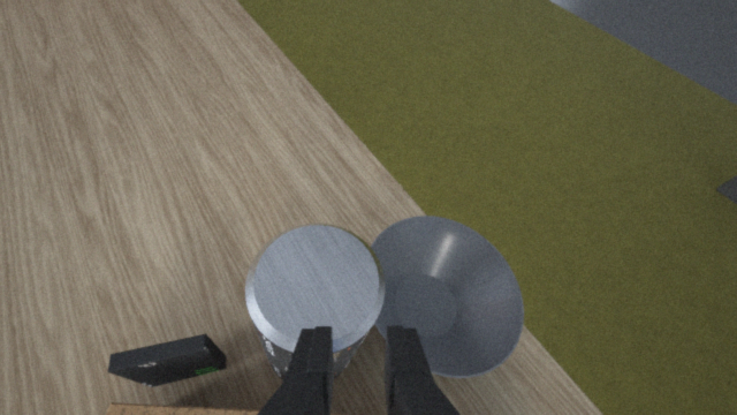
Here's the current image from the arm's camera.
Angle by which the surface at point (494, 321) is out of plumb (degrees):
39°
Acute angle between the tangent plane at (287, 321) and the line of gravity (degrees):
90°
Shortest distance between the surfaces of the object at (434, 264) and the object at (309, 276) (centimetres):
0.5 centimetres
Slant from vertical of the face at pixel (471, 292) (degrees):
44°
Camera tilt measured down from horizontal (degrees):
52°
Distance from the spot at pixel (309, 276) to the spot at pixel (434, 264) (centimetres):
17.0 centimetres
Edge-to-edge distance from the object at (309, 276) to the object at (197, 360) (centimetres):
2.8 centimetres
